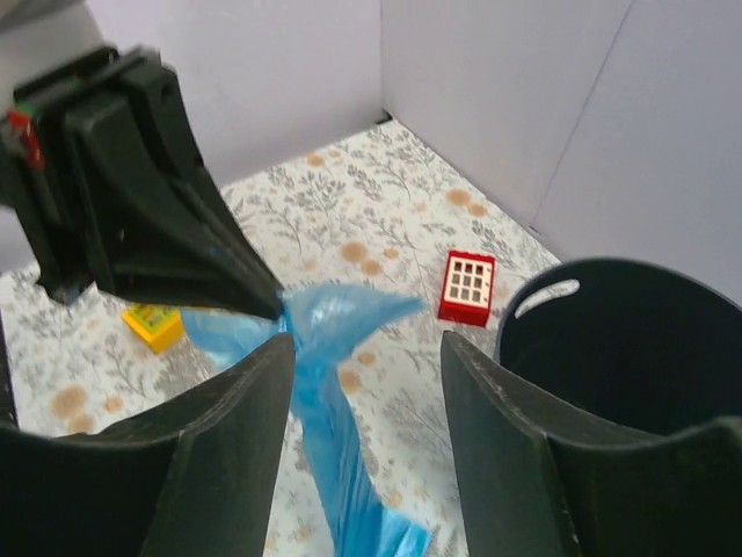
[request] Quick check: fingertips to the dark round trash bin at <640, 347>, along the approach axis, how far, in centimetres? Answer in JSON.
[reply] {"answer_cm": 12.7}
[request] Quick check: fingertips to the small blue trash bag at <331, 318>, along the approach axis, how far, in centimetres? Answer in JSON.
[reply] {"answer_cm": 5.7}
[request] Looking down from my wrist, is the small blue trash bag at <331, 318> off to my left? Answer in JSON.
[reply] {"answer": true}
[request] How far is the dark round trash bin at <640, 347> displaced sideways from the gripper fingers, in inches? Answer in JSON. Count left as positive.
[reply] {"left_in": -9.1}
